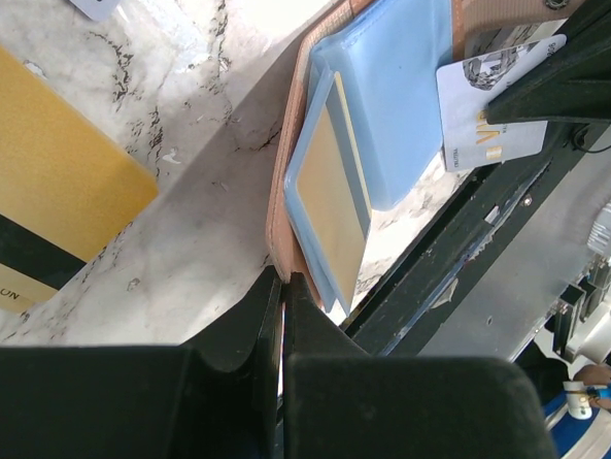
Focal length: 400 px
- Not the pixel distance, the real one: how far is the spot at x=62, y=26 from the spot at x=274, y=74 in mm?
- about 68 millimetres
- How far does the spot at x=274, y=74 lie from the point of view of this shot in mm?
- about 147 millimetres
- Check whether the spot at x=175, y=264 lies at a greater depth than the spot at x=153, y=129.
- yes
